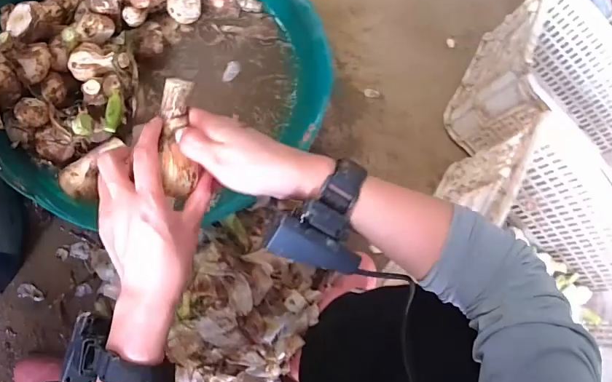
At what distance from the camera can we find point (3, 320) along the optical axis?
0.602 metres

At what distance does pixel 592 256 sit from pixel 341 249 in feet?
2.592

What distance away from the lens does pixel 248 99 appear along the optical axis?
70.3 centimetres

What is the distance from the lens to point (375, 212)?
33.6 cm

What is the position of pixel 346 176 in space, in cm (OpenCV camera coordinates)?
(3.0, -1.0, 33.0)

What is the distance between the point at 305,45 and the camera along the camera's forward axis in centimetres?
68.5

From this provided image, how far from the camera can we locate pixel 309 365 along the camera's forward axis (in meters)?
0.679

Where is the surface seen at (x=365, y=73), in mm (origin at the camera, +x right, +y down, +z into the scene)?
(132, -243, 917)

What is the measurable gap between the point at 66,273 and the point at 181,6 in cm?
48.6

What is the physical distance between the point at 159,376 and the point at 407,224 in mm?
222

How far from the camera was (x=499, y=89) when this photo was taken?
0.744 metres

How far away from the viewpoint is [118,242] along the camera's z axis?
0.322m

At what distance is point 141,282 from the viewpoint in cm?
32.0

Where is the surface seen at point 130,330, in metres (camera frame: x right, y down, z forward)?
(-0.130, 0.110, 0.314)

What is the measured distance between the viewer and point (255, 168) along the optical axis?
0.330 m
